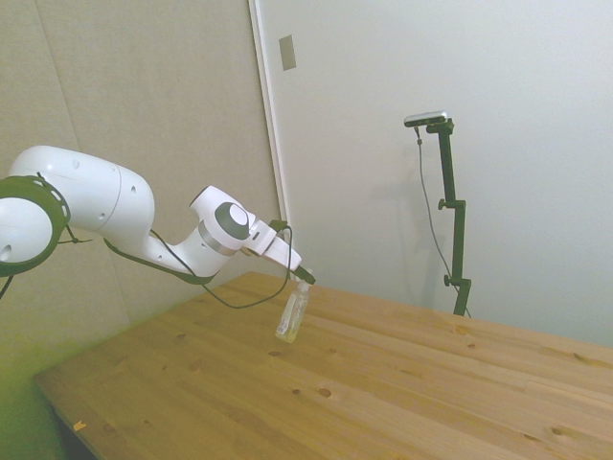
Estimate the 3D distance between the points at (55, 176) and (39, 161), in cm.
2.5
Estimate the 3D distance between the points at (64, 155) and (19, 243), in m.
0.152
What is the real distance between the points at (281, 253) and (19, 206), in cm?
49.5
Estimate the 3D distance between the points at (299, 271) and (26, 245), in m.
0.600
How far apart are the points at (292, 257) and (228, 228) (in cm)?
16.6
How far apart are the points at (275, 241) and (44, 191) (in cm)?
46.1
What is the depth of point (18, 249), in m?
0.391
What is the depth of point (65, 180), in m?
0.483
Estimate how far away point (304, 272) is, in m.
0.928
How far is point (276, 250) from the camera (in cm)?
81.5
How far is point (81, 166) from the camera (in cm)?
50.1
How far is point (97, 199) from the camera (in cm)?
51.4
